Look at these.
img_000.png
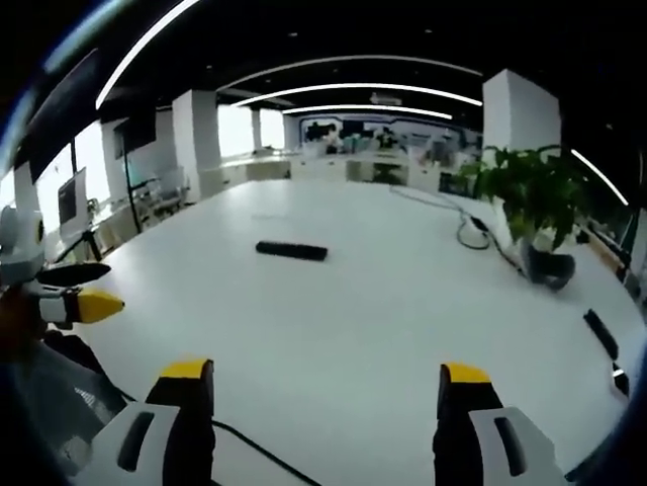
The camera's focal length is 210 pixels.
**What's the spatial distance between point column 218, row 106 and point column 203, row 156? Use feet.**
4.2

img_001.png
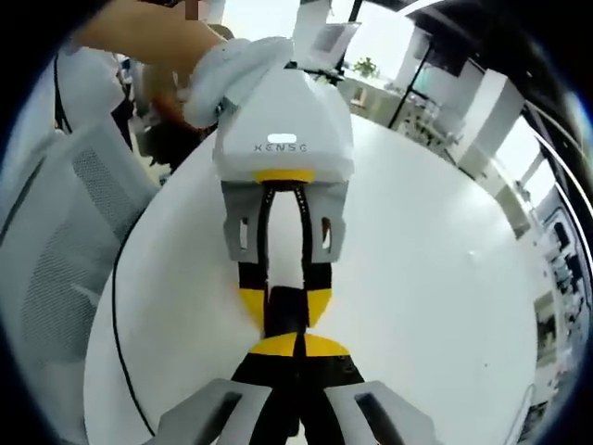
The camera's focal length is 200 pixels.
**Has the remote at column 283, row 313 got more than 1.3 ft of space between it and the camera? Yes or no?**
No

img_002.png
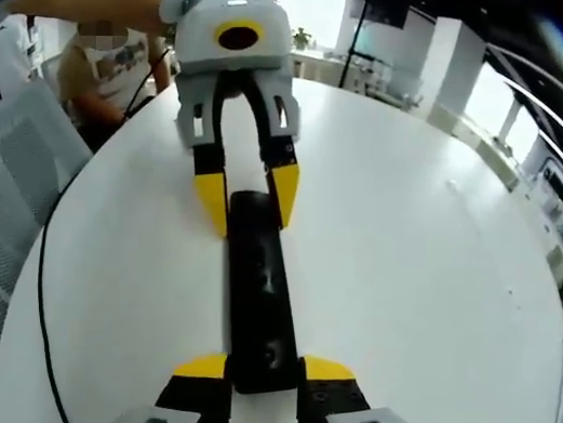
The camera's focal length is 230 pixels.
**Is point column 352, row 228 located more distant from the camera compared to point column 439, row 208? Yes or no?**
No

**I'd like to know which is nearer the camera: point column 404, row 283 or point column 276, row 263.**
point column 276, row 263

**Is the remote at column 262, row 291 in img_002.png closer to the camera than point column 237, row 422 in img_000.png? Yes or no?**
Yes

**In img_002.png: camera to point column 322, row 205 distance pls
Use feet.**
0.7

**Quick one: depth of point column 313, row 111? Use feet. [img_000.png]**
14.9

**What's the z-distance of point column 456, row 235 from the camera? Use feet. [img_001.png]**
1.0

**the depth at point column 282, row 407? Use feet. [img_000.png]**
0.6

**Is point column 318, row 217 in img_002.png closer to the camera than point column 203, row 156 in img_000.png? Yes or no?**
Yes

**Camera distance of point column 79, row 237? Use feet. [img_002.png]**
0.5

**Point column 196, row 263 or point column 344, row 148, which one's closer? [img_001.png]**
point column 344, row 148

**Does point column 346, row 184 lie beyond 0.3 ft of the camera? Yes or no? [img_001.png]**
Yes

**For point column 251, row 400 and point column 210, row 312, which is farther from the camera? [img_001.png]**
point column 210, row 312

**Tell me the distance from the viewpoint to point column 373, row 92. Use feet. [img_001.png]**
4.5

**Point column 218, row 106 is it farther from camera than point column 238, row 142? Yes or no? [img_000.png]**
No

